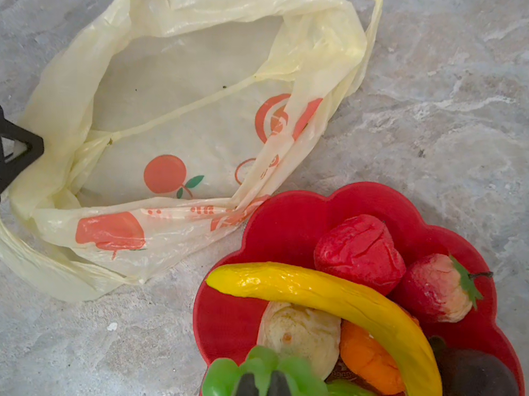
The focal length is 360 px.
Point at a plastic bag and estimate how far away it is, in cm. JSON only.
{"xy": [190, 96], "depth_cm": 41.1}
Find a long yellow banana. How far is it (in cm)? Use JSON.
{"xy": [341, 303], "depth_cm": 25.6}
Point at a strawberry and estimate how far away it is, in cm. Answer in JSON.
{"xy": [436, 289], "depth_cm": 28.2}
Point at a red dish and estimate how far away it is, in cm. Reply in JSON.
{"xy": [290, 227], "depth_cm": 32.6}
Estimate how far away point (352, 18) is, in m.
0.324
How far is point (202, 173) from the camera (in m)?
0.381
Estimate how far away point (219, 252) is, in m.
0.354
